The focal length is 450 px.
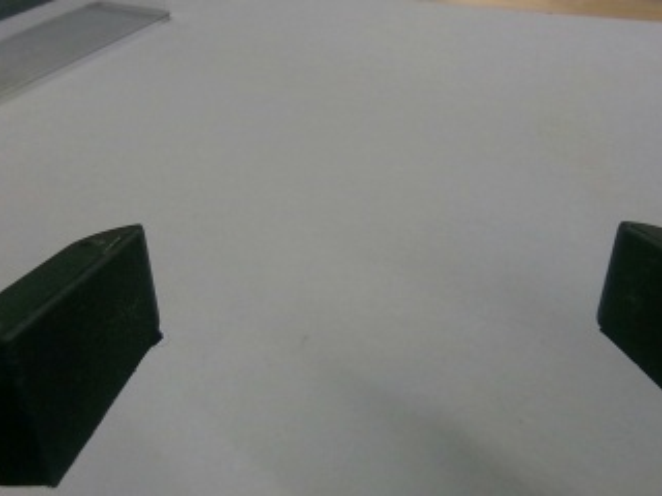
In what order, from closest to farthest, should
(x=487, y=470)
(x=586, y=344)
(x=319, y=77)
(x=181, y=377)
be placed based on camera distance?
(x=487, y=470) < (x=586, y=344) < (x=181, y=377) < (x=319, y=77)

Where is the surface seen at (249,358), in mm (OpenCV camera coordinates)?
(-31, 42, 170)

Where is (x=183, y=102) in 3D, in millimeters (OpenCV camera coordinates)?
(-109, -108, 334)

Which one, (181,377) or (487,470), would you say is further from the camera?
(181,377)

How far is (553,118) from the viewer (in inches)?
9.53

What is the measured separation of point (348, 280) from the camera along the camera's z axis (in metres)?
0.188

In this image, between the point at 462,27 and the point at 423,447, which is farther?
the point at 462,27

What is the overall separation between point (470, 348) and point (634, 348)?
0.079m

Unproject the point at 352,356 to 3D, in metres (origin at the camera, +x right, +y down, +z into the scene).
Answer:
(0.008, 0.039, 0.162)

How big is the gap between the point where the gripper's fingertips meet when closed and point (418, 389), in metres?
0.058

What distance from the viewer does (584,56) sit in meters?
0.285

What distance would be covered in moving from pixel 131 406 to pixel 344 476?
0.271ft

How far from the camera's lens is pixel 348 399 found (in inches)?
5.96

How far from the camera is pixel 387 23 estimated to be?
38.0 centimetres

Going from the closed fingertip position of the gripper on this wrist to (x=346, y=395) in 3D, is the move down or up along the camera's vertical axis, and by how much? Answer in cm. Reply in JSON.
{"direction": "down", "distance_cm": 4.4}

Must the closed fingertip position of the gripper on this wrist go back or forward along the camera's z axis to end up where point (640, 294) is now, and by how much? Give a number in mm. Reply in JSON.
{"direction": "back", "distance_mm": 35}

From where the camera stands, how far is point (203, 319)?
187 mm

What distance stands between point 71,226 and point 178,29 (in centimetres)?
28.7

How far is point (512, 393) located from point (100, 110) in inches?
13.57

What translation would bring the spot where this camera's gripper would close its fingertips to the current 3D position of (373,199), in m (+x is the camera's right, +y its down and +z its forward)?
(0.009, -0.030, 0.109)

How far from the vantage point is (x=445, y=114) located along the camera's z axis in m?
0.264

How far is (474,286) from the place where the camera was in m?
0.174

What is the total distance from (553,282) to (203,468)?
0.459ft

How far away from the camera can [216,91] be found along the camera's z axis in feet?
1.113

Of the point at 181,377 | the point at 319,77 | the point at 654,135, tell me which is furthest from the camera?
the point at 319,77

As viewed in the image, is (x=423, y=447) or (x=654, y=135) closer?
(x=423, y=447)

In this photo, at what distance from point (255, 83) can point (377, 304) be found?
0.230 metres
